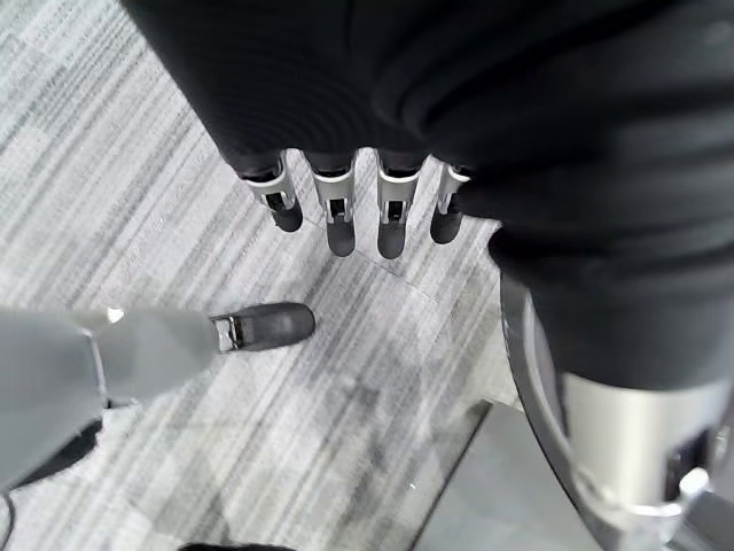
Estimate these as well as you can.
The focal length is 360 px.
Under 3 cm from the camera, pixel (212, 86)?
No
I need to know if pixel (189, 94) is closer than 5.8 cm to the camera.
No
How much greater is the camera distance to pixel (145, 530) than to pixel (271, 75) in cm?
42.2
Compute the depth of pixel (284, 127) in camera coordinates. Use cm.
8.2
